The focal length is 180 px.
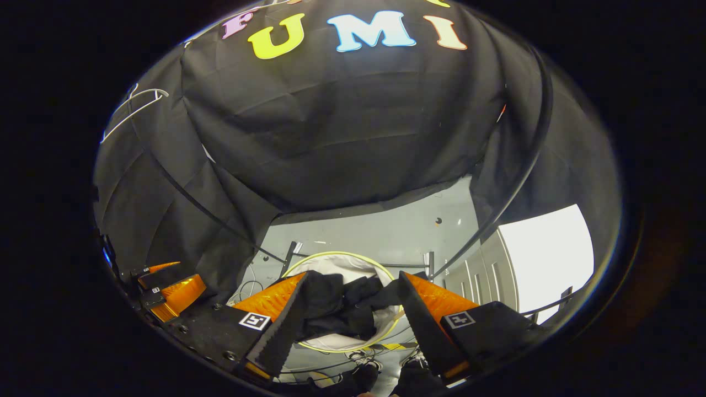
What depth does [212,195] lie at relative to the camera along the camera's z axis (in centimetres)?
82.1

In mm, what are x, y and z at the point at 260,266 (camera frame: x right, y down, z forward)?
(-658, 509, 1032)

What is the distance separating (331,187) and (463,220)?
0.909m

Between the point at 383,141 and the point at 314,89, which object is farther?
the point at 383,141

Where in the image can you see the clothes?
[344, 308]

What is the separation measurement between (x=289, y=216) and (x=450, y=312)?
1.396 m

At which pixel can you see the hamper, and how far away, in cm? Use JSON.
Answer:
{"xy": [353, 258], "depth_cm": 54.5}

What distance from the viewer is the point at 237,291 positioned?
2.981 ft

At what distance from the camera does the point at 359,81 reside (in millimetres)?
585

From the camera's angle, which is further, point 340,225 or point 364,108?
point 340,225

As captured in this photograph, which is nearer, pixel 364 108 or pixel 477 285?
pixel 477 285

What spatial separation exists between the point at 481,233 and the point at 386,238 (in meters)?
0.780

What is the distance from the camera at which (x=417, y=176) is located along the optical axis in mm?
1095

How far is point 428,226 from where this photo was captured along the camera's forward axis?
3.493 ft

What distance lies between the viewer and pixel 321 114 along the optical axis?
2.300 feet

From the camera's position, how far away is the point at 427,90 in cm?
60.3

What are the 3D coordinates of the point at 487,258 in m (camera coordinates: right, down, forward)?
(0.376, 0.181, 0.370)

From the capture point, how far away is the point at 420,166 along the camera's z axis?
1.015m

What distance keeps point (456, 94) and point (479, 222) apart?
0.903 m
